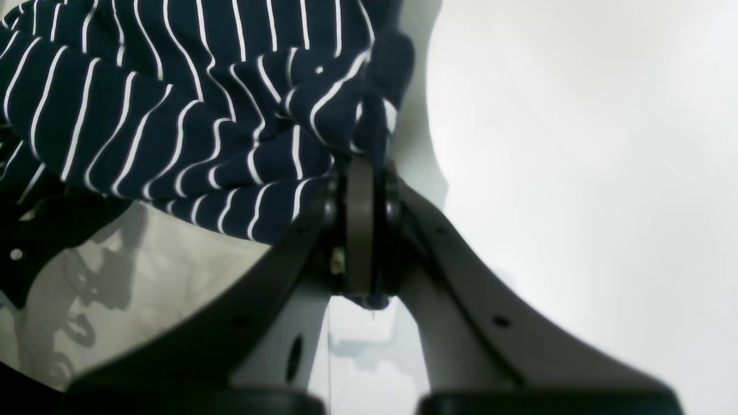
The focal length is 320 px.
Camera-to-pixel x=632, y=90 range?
21.7 cm.

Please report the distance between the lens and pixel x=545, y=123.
23.3 cm.

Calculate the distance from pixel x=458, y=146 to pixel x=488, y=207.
5.2 cm.

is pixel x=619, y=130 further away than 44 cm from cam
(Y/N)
N.

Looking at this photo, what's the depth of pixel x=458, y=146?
24.7 cm.

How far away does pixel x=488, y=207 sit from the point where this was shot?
24.1 cm.

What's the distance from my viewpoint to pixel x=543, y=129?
23.3 cm.

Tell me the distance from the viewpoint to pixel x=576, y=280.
22.5 cm.

